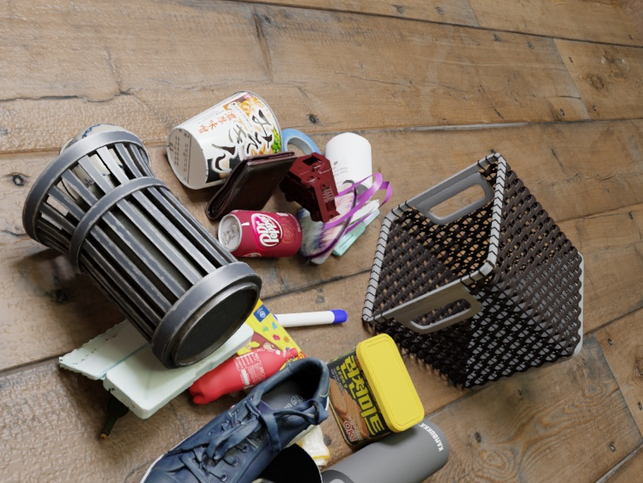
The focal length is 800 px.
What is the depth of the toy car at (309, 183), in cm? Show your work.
Edge pixels: (314, 152), (314, 221)
Physical size ≈ 9.9 cm
Apparent size = 221 - 152 = 69 px
Depth = focal length · physical size / apparent size = 800 · 9.9 / 69 = 114.8 cm
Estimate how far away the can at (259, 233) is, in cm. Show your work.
Edge pixels: (217, 233), (302, 234)
Physical size ≈ 12.0 cm
Apparent size = √((302 - 217)² + (234 - 233)²) = 85 px
Depth = focal length · physical size / apparent size = 800 · 12.0 / 85 = 112.9 cm
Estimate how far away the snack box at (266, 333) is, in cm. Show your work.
Edge pixels: (235, 354), (304, 354)
Physical size ≈ 9.1 cm
Apparent size = 304 - 235 = 69 px
Depth = focal length · physical size / apparent size = 800 · 9.1 / 69 = 105.5 cm
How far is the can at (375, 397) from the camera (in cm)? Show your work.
Edge pixels: (358, 343), (397, 432)
Physical size ≈ 13.6 cm
Apparent size = √((397 - 358)² + (432 - 343)²) = 97 px
Depth = focal length · physical size / apparent size = 800 · 13.6 / 97 = 112.2 cm
